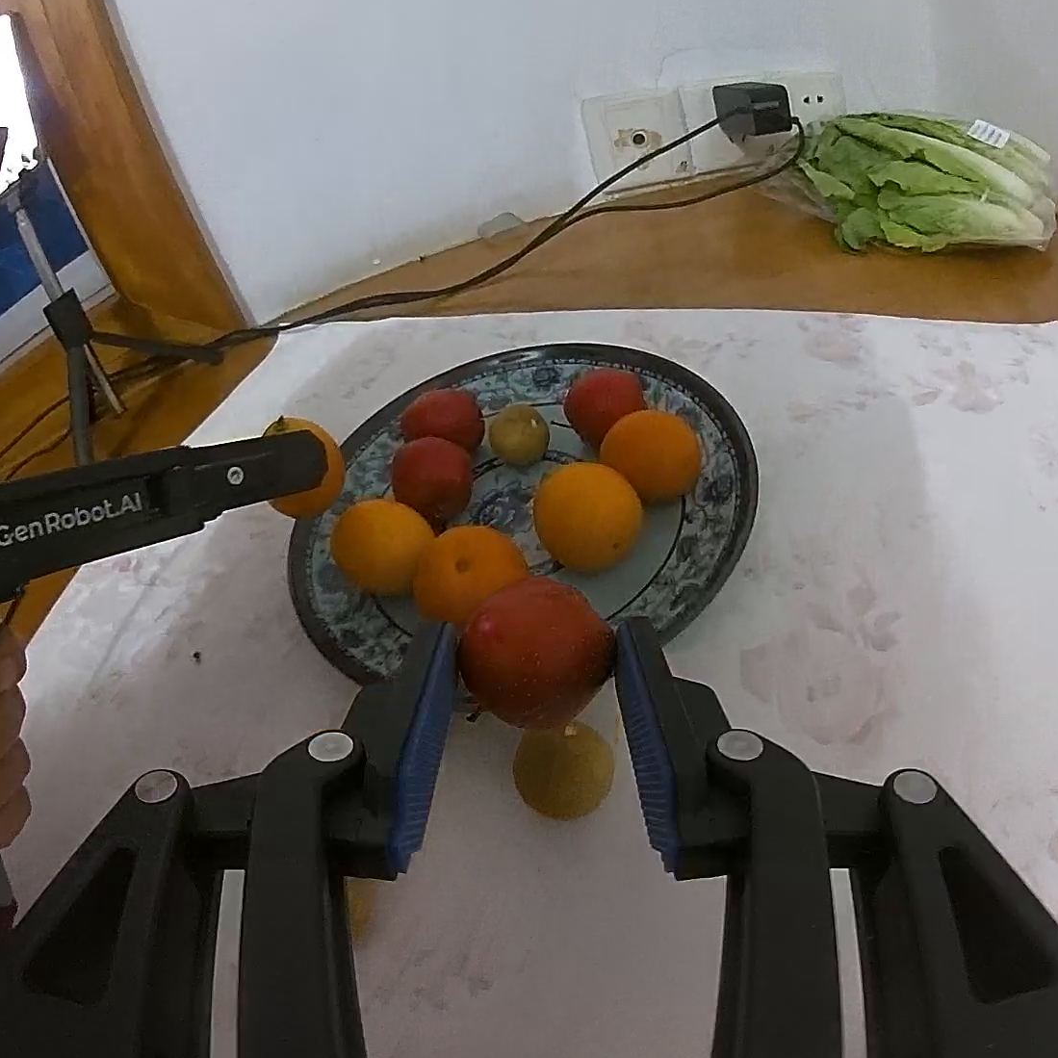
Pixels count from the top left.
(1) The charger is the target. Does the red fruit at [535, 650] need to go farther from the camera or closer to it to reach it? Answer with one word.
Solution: farther
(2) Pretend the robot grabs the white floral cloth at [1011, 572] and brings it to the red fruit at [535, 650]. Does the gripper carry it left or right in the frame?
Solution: left
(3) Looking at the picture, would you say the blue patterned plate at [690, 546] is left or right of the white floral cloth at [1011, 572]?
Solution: left
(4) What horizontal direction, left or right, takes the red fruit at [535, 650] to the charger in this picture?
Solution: right
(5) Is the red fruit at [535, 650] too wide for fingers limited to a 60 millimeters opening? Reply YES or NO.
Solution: NO
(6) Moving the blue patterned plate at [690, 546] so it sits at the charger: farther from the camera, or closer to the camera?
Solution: farther
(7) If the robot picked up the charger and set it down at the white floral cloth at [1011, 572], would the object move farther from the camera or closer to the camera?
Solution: closer
